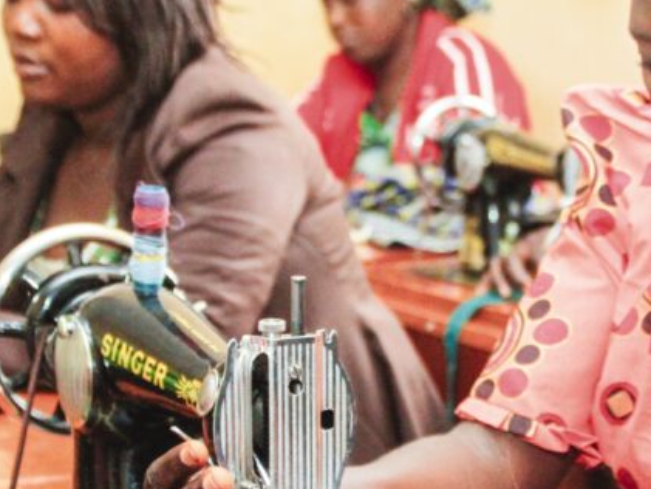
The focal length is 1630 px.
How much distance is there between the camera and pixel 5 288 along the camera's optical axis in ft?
5.42

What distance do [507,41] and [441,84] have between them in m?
0.45

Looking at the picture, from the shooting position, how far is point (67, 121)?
9.24 feet

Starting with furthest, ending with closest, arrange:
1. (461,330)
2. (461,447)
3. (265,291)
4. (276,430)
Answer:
1. (461,330)
2. (265,291)
3. (461,447)
4. (276,430)

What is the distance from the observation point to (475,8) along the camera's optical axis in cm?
525

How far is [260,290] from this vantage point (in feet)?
8.01

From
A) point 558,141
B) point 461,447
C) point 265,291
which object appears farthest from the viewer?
point 558,141

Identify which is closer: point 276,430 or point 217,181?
point 276,430

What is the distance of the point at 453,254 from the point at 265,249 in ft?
5.02

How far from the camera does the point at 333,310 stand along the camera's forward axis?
266 centimetres

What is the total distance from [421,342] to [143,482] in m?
2.00

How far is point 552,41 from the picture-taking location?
512 cm

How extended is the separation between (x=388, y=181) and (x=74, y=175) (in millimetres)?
1846

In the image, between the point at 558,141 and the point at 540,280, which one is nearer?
the point at 540,280

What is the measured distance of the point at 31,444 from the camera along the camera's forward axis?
6.71ft

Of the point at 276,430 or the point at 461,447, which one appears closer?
the point at 276,430

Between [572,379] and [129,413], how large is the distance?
18.8 inches

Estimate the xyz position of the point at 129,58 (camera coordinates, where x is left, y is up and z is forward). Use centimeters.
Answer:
(31, 30, 264)

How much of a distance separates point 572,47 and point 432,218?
46.3 inches

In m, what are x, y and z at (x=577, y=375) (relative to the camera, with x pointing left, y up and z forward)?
(-0.26, -0.14, 1.68)

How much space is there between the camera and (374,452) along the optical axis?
8.54 ft

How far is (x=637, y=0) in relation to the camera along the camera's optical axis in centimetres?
147

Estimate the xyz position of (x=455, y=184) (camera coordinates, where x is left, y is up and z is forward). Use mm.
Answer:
(-286, 131, 3571)
